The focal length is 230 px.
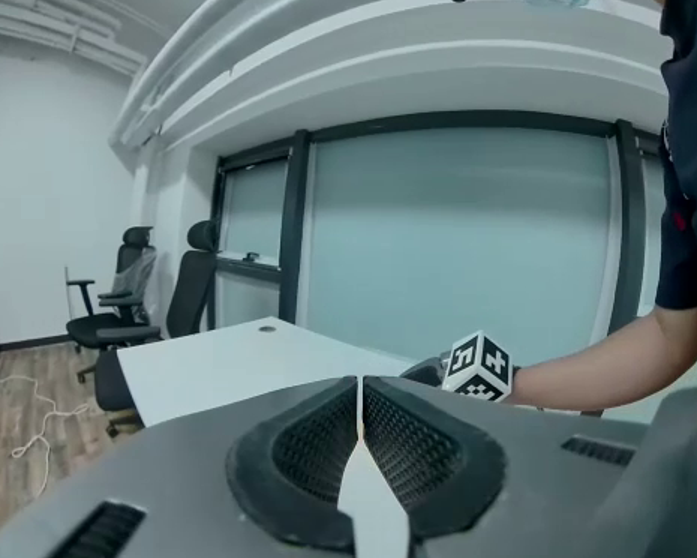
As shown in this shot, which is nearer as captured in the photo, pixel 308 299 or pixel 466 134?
pixel 466 134

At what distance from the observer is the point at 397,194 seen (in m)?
1.08

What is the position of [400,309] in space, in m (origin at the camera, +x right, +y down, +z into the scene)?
(0.268, 0.160, 1.138)

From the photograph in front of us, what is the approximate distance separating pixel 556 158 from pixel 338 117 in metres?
1.10

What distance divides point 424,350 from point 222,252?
5.690 feet

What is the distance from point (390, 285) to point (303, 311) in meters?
0.60

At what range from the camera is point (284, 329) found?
889mm

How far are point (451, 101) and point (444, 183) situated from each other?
0.38m

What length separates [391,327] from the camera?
1.17m

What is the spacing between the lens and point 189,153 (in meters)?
1.43

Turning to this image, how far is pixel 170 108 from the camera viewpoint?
3.614 ft

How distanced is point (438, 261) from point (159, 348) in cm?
114.6

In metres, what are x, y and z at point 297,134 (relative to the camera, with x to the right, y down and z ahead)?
(-0.321, -0.885, 1.221)

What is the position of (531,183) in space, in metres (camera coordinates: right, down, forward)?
(0.809, -0.415, 0.778)

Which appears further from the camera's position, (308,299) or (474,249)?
(308,299)

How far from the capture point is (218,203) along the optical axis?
1.71 metres

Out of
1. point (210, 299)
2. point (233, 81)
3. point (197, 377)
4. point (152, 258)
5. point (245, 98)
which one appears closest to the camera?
point (197, 377)

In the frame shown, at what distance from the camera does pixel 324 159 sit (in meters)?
1.27

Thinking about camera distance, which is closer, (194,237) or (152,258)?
(194,237)

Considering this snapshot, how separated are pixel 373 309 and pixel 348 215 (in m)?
0.54

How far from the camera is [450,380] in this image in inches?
10.35

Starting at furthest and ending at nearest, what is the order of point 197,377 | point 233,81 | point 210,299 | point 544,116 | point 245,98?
point 210,299
point 245,98
point 233,81
point 544,116
point 197,377

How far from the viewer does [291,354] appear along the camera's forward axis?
2.278ft
